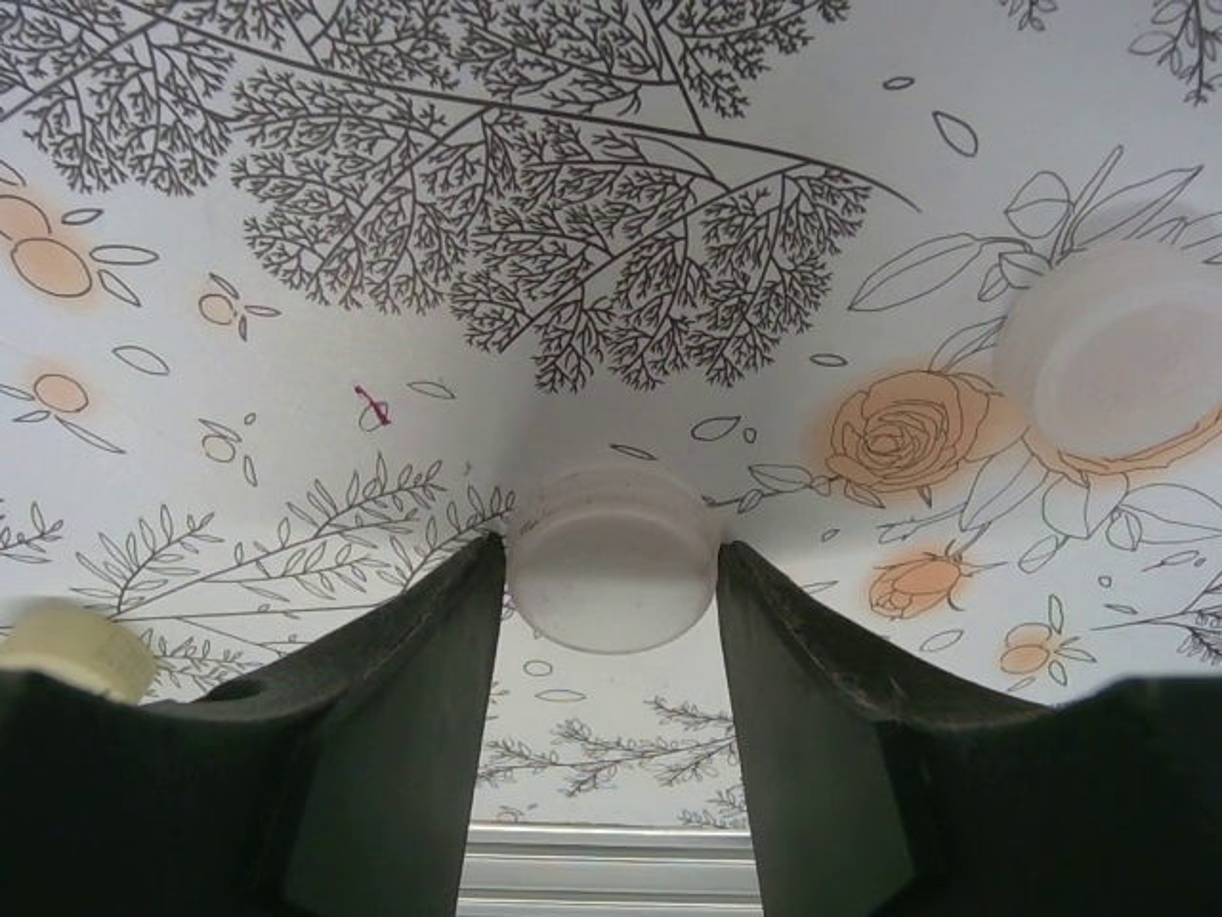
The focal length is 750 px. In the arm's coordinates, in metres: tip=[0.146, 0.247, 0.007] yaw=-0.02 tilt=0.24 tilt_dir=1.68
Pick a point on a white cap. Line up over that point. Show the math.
White cap: at (611, 562)
Spot straight below the gripper: (605, 552)
Offset right in the image ≈ 0.002 m
Offset up in the image ≈ 0.007 m
Image right, in the arm's axes = (cos(yaw), sin(yaw)) = (cos(-0.02), sin(-0.02)) = (1.000, -0.020)
Image up, in the arm's axes = (-sin(yaw), cos(yaw)) = (0.020, 1.000)
Move = offset right × image right + offset up × image up = 0.002 × (1.000, -0.020) + 0.007 × (0.020, 1.000) = (0.002, 0.007) m
New position = tip + move = (0.146, 0.247) + (0.002, 0.007) = (0.148, 0.254) m
Length of the move = √(0.002² + 0.007²) = 0.007 m
Lined up already (within 0.02 m)? 0.007 < 0.02, so yes
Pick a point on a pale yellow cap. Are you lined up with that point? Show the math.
Pale yellow cap: at (65, 650)
Spot straight below the gripper: (605, 552)
Offset right in the image ≈ -0.114 m
Offset up in the image ≈ -0.024 m
Image right, in the arm's axes = (cos(yaw), sin(yaw)) = (cos(-0.02), sin(-0.02)) = (1.000, -0.020)
Image up, in the arm's axes = (-sin(yaw), cos(yaw)) = (0.020, 1.000)
Move = offset right × image right + offset up × image up = -0.114 × (1.000, -0.020) + (-0.024) × (0.020, 1.000) = (-0.114, -0.022) m
New position = tip + move = (0.146, 0.247) + (-0.114, -0.022) = (0.032, 0.225) m
Length of the move = √((-0.114)² + (-0.022)²) = 0.116 m
Lined up (within 0.02 m)? 0.116 ≥ 0.02, so no
